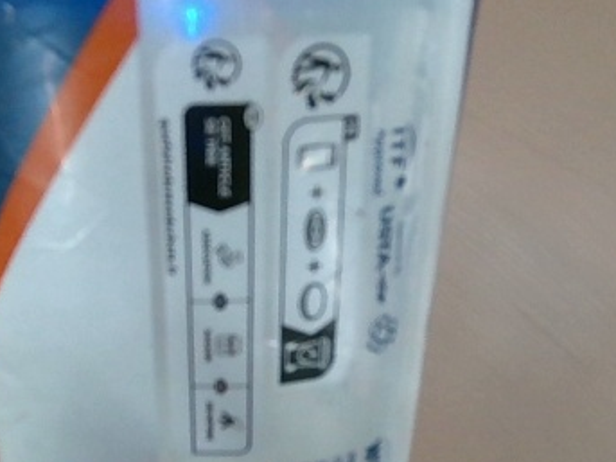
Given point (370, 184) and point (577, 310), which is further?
point (577, 310)

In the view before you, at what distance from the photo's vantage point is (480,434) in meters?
0.307

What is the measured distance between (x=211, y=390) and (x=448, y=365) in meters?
0.232

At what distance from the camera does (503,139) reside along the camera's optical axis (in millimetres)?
289

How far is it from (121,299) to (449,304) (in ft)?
0.768

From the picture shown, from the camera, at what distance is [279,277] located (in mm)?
82

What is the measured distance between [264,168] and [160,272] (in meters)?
0.017

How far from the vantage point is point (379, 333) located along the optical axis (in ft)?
0.295

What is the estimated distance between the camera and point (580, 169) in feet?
0.956

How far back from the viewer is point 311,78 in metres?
0.075

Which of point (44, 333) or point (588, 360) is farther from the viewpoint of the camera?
point (588, 360)

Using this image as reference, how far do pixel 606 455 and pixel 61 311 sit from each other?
0.957ft

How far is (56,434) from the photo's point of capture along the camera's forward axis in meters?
0.087

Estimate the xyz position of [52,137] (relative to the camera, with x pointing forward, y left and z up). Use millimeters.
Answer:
(75, 28, 10)

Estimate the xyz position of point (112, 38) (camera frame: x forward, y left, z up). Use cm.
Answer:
(7.1, 2.0, 2.0)

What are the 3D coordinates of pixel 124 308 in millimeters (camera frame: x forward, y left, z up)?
(81, 22, -9)

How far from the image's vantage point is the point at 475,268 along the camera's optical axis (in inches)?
11.67

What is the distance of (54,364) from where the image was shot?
84mm

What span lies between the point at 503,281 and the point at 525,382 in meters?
0.046

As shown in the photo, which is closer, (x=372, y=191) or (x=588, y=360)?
(x=372, y=191)
